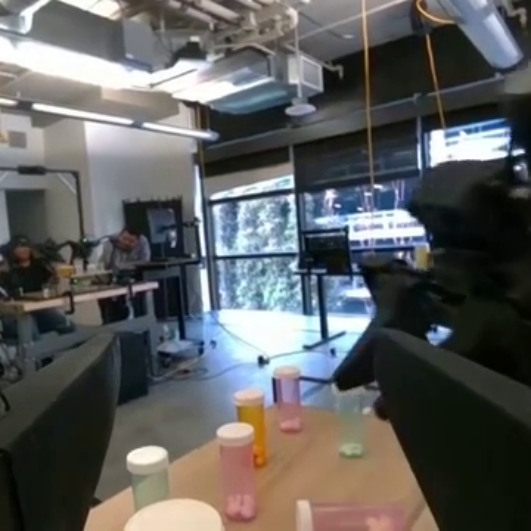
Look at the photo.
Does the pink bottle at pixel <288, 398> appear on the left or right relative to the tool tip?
right
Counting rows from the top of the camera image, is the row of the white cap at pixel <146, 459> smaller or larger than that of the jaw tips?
larger
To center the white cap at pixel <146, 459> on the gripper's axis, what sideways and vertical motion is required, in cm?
left: 4.6, then down: 16.1
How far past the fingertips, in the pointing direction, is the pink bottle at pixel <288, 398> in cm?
31.3
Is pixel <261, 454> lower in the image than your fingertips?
yes
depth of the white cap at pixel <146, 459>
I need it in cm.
30.3
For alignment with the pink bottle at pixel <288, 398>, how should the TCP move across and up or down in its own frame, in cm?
right: 7.5, then down: 23.2
